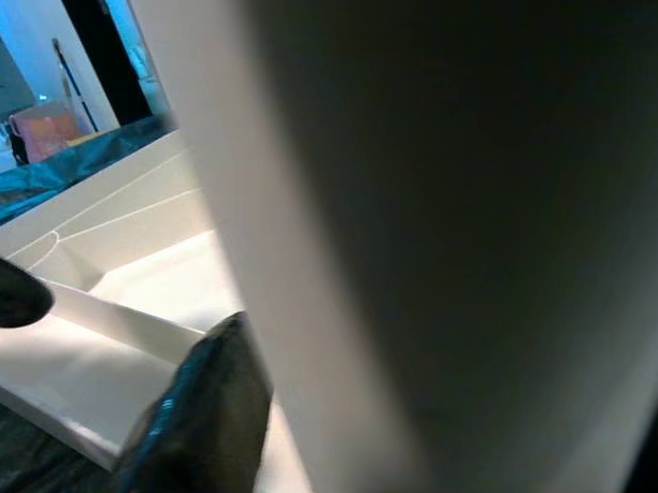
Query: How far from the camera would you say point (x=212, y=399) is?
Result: Approx. 6.7 cm.
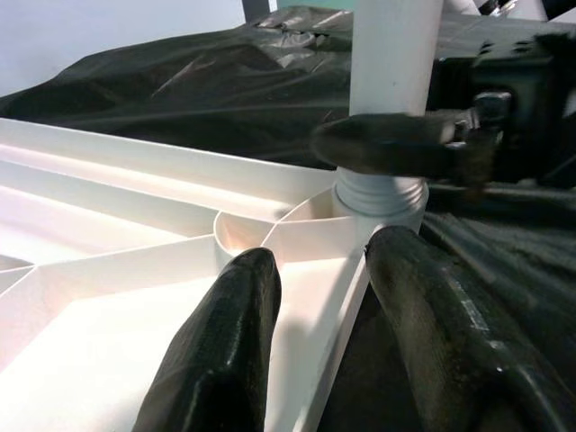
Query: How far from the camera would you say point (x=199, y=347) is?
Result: Approx. 6.0 cm.
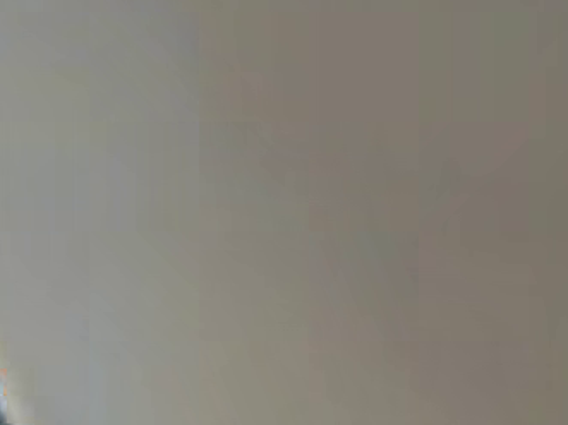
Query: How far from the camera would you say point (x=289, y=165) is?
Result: Approx. 4.9 cm.
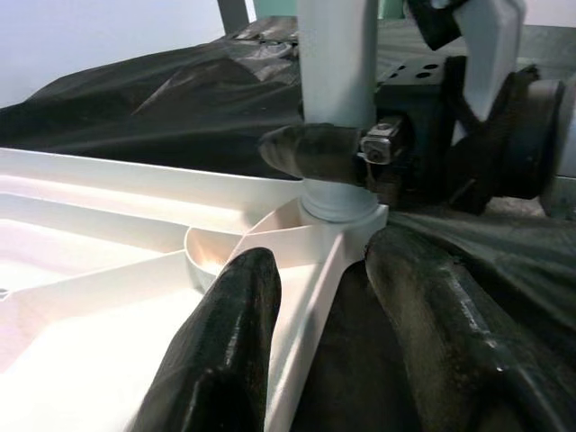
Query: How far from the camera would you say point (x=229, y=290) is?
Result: Approx. 7.2 cm.
